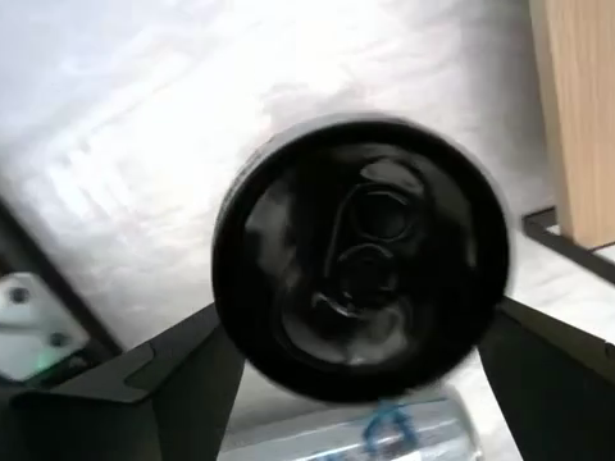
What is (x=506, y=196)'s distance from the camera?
0.23 metres

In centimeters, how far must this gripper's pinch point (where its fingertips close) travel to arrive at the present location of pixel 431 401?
15.2

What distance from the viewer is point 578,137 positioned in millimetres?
180

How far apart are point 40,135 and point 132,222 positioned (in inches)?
2.46

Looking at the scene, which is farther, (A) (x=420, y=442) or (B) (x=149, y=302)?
(B) (x=149, y=302)

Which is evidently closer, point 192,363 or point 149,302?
point 192,363

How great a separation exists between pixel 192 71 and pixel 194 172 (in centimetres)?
5.1

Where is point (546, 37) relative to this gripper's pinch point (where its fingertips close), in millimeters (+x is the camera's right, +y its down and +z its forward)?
(87, -101, 61)

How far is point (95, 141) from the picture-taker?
21.8cm

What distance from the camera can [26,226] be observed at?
22.8cm

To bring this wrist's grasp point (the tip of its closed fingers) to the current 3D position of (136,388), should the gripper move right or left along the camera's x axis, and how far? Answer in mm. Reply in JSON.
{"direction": "left", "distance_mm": 38}

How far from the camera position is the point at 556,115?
178 mm

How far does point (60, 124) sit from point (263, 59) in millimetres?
109

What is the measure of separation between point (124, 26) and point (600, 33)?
21.4 centimetres

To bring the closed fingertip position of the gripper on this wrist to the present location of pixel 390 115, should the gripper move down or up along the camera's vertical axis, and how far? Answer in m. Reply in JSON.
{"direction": "up", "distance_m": 0.081}

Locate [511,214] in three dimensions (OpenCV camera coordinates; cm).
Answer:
(11.9, -0.9, 23.8)

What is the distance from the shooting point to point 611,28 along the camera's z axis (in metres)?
0.17

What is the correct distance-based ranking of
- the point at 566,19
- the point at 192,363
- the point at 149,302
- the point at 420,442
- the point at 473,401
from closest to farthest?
the point at 192,363, the point at 566,19, the point at 420,442, the point at 149,302, the point at 473,401

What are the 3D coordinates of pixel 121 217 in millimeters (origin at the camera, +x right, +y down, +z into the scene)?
(-102, -7, 229)

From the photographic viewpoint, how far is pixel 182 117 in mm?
216

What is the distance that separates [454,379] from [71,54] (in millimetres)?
287

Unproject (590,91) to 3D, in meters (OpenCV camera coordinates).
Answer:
(0.122, -0.060, 0.174)

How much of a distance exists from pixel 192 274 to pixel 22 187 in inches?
3.92

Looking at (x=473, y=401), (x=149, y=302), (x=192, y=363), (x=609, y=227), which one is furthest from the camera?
(x=473, y=401)

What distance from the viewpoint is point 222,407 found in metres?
0.09

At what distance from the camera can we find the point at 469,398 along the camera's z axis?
0.892 feet

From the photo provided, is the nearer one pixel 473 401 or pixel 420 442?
pixel 420 442
